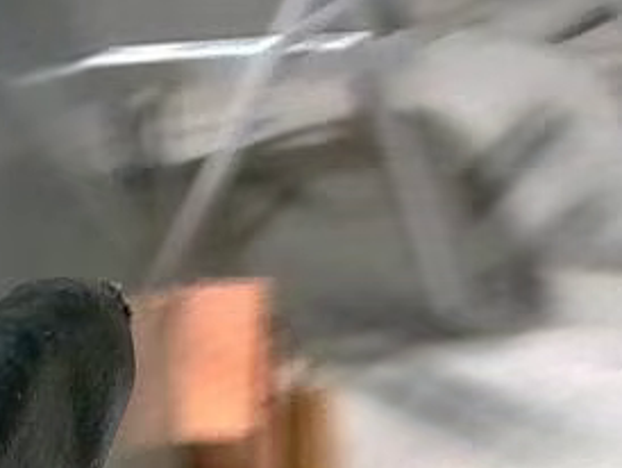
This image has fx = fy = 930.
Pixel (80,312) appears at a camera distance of 9.2 cm.
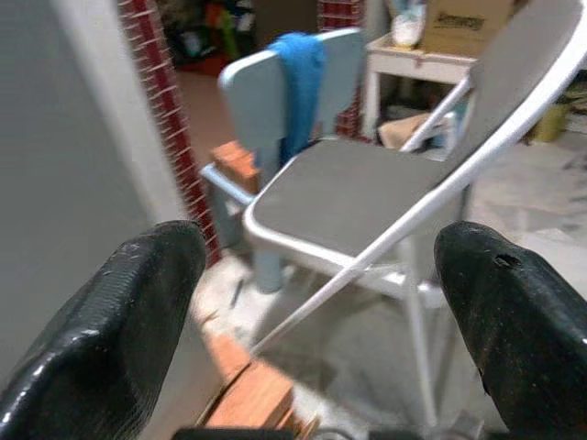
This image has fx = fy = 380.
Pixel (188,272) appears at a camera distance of 9.3 cm.
